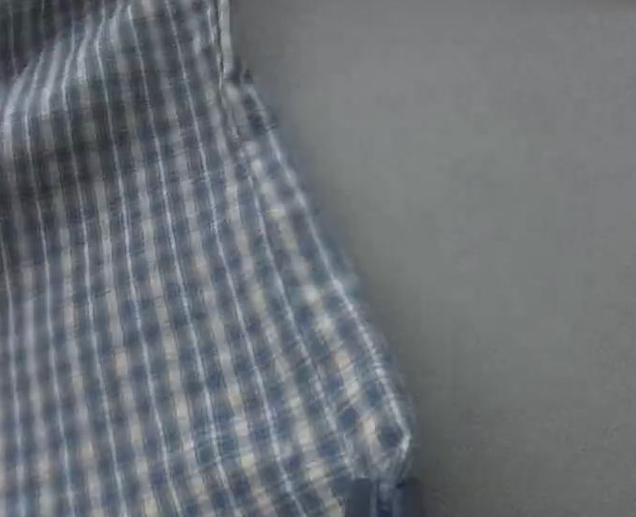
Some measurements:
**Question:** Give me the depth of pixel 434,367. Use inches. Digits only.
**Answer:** 8.0

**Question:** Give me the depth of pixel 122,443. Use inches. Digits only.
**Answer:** 8.2

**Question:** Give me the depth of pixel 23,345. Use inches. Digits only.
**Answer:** 9.3

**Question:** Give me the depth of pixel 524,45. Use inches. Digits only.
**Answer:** 10.4

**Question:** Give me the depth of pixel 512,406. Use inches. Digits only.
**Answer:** 7.5

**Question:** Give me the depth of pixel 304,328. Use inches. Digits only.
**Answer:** 8.3

